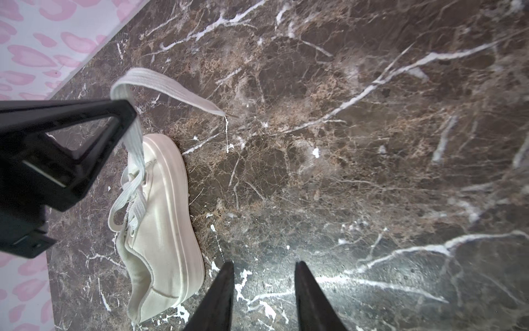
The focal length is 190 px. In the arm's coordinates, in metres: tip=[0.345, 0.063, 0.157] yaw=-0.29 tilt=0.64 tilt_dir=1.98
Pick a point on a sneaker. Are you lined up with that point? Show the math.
Sneaker: pixel (157, 245)
Where the gripper would land if lowered straight down: (313, 210)
Offset right in the image ~ -0.196 m
Offset up in the image ~ -0.050 m
Image right, in the arm's axes = (cos(yaw), sin(yaw)) = (cos(-0.29), sin(-0.29)) = (0.958, -0.286)
Image up, in the arm's axes = (-sin(yaw), cos(yaw)) = (0.286, 0.958)
Move = offset right * image right + offset up * image up = -0.196 * (0.958, -0.286) + (-0.050) * (0.286, 0.958) = (-0.202, 0.008) m
Target = tip + move = (0.345, 0.063) + (-0.202, 0.008) = (0.143, 0.071) m
Length of the move = sqrt((-0.202)**2 + 0.008**2) = 0.202 m
Lined up (within 0.02 m)? 0.202 >= 0.02, so no
